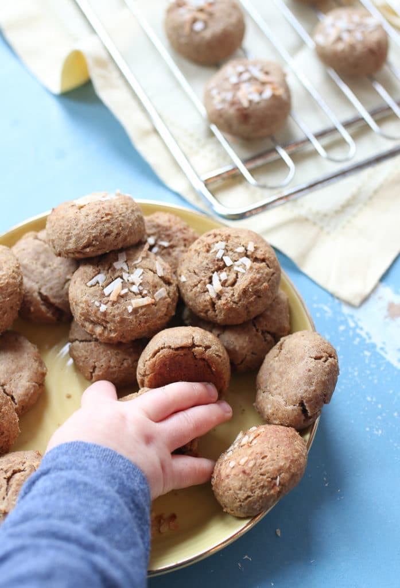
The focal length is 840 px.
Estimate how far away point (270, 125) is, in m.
0.540
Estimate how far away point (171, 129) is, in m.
0.558
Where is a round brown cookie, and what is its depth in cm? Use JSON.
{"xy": [123, 295], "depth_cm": 42.6}
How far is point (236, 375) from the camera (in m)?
0.460
